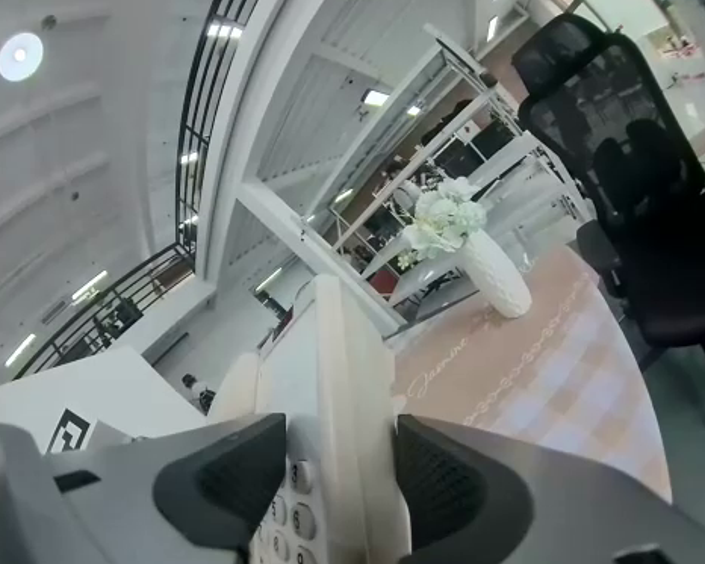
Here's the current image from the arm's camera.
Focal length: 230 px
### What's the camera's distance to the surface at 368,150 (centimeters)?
200.5 cm

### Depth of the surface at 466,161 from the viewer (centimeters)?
189.3 cm

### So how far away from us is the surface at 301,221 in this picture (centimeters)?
218.4 cm

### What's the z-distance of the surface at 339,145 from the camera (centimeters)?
377.7 cm

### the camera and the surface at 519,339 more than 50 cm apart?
no

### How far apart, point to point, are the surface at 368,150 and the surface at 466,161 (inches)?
36.1 in

